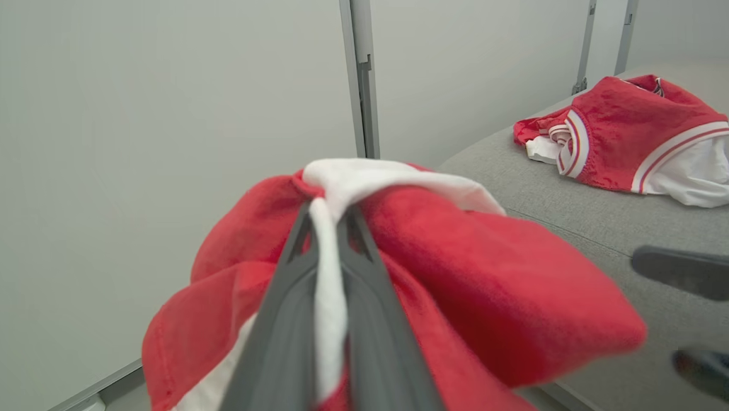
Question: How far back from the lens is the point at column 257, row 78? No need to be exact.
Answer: 59 centimetres or so.

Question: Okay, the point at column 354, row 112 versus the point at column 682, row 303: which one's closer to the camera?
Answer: Should be the point at column 682, row 303.

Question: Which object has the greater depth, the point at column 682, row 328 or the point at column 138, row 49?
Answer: Looks like the point at column 138, row 49.

